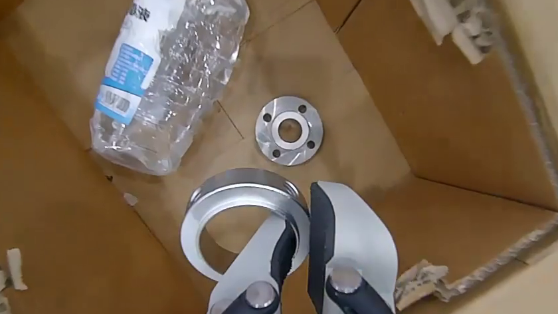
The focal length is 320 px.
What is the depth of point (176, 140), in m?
0.229
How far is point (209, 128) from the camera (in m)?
0.268
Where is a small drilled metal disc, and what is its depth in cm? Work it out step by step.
Pixel: (263, 132)
Opposite edges: (289, 96), (289, 165)
Span in the image = 165 - 96 = 69 px
Physical span ≈ 5.9 cm
Distance from the camera = focal length × physical span / span in the image = 320 × 5.9 / 69 = 27.4 cm
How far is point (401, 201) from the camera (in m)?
0.275
